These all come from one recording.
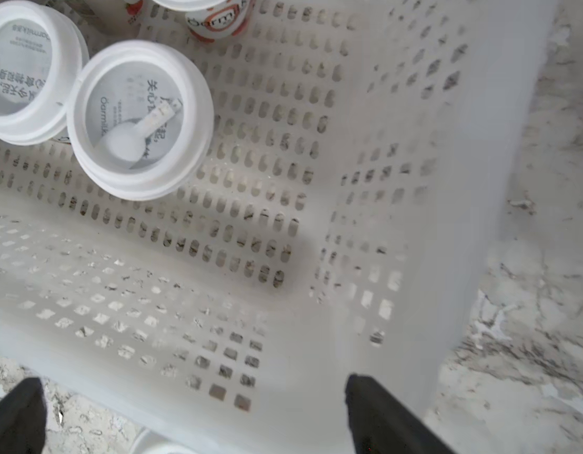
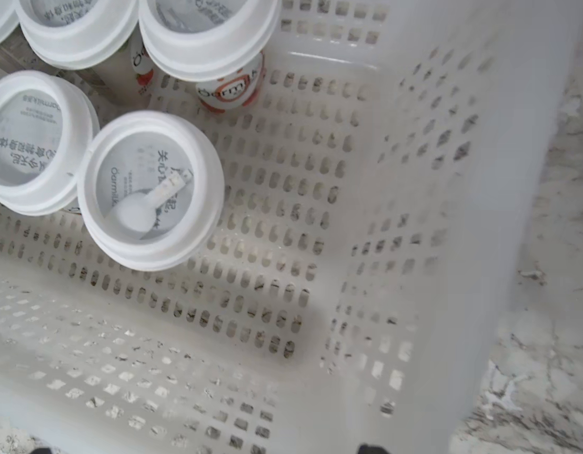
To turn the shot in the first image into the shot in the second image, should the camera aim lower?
no
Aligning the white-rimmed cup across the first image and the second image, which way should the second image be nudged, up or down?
up
